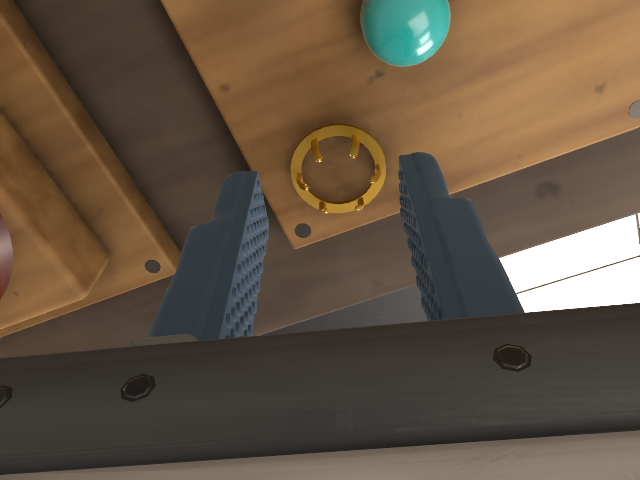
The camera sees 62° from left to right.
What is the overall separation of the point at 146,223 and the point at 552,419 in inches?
6.43

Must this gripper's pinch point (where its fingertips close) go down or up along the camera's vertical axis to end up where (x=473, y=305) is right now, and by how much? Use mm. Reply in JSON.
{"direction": "down", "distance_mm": 27}

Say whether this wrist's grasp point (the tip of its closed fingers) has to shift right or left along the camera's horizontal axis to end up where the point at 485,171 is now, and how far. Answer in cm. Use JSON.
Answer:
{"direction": "right", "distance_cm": 5.3}

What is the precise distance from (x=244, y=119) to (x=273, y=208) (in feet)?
0.110

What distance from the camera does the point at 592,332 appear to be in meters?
0.072

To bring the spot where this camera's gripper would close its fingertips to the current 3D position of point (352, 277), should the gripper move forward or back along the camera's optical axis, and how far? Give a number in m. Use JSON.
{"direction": "forward", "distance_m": 0.056}

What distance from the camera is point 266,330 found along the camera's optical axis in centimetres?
23.5

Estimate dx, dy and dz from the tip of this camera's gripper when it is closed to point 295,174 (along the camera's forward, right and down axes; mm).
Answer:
(17, -12, -7)

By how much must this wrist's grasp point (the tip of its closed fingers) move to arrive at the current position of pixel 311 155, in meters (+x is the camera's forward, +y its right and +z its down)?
(0.015, -0.006, -0.013)

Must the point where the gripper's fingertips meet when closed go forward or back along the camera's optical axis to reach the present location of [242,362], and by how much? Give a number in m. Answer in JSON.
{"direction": "back", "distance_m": 0.088}

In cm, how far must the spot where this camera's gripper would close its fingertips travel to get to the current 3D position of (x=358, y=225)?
3.3

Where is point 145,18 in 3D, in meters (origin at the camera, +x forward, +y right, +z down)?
(0.168, -0.055, -0.069)

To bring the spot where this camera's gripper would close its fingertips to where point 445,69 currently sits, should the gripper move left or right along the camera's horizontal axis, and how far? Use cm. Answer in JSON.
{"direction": "right", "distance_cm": 3.5}

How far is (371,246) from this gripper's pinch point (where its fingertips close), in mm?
54

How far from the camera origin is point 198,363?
0.076 metres

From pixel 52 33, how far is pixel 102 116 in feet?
0.095

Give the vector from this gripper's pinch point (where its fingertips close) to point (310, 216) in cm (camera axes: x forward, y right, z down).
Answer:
(2.7, -0.7, 0.6)

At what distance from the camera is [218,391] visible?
2.80 inches

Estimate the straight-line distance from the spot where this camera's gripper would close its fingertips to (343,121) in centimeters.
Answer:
2.5

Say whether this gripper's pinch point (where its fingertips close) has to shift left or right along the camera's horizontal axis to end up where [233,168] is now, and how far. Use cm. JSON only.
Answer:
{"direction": "left", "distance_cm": 3.5}
